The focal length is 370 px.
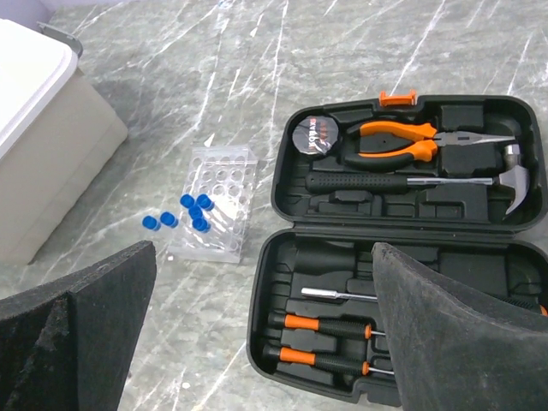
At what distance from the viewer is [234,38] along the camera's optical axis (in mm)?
569

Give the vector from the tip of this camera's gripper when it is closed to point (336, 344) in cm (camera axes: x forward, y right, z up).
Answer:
(18.1, 6.0, -10.6)

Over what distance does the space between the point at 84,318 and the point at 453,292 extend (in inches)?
3.66

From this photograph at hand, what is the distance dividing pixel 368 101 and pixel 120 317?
36.3 cm

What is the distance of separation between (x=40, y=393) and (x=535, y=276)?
14.07 inches

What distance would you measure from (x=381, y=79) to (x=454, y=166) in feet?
0.522

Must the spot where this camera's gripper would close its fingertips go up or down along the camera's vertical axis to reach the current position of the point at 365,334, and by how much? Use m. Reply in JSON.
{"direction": "down", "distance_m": 0.095}

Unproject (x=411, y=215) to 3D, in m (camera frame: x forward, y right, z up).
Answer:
(0.366, 0.136, -0.010)

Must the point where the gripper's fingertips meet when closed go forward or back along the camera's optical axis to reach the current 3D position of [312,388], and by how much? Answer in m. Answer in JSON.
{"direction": "forward", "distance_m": 0.172}

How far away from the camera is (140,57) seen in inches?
24.62

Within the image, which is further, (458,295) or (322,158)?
(322,158)

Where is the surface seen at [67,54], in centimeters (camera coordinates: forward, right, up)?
(42.5, -23.8, 17.4)

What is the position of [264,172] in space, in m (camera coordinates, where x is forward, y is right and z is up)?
(0.456, -0.012, 0.040)

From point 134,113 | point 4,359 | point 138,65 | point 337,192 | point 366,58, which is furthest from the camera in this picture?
point 138,65

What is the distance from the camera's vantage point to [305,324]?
342mm

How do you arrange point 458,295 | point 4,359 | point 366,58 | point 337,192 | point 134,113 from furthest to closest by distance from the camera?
point 134,113, point 366,58, point 337,192, point 458,295, point 4,359

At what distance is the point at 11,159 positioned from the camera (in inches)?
16.57

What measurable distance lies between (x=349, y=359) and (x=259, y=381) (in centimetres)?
9.7

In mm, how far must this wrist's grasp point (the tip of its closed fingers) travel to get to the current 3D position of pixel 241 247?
274

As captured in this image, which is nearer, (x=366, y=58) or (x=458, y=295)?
(x=458, y=295)

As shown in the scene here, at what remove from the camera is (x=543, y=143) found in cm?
36.5

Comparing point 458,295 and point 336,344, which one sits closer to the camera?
point 458,295

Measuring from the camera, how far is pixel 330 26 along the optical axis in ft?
1.698

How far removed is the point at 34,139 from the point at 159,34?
1.009 ft

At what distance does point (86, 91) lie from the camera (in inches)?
18.11

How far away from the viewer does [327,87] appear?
18.80 inches

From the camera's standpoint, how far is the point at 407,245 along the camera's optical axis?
13.56 inches
